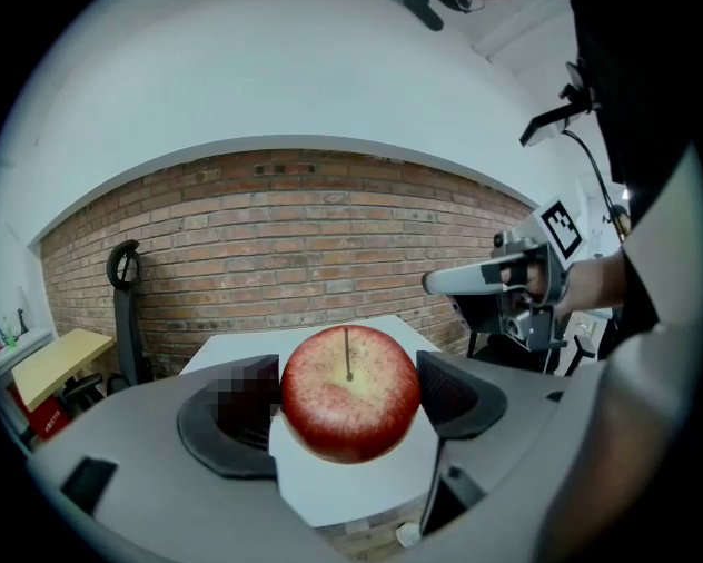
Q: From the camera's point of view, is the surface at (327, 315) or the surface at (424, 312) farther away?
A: the surface at (424, 312)
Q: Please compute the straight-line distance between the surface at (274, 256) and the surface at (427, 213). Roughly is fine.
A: 68 centimetres
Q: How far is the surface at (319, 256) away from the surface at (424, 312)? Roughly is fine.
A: 57 centimetres
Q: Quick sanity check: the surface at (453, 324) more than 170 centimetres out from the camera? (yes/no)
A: no
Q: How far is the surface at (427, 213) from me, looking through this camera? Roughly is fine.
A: 70 centimetres
